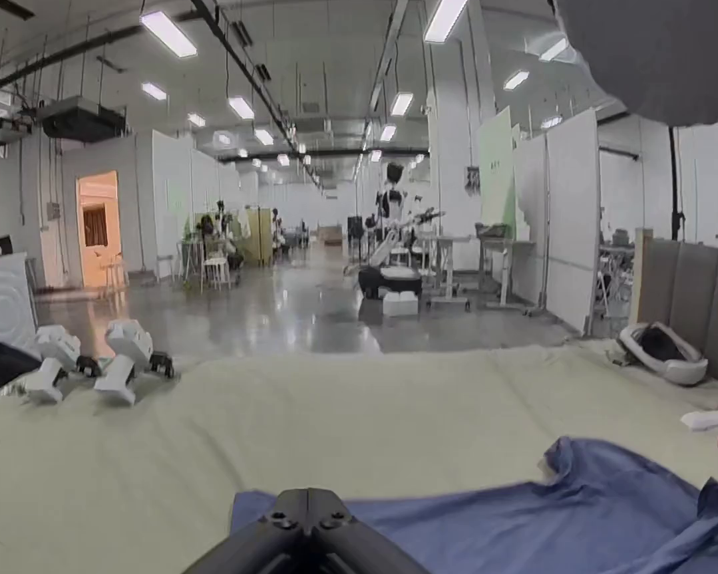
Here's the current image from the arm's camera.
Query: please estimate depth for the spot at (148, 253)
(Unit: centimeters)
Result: Roughly 628.0cm.
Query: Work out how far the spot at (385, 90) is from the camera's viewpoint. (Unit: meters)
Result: The camera is 7.037m from the spot at (385, 90).
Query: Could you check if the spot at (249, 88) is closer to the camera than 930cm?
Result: yes
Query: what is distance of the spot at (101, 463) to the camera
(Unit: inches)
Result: Close to 18.0in.
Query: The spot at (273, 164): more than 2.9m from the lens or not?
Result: yes
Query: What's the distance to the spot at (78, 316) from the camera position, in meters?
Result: About 4.010m.
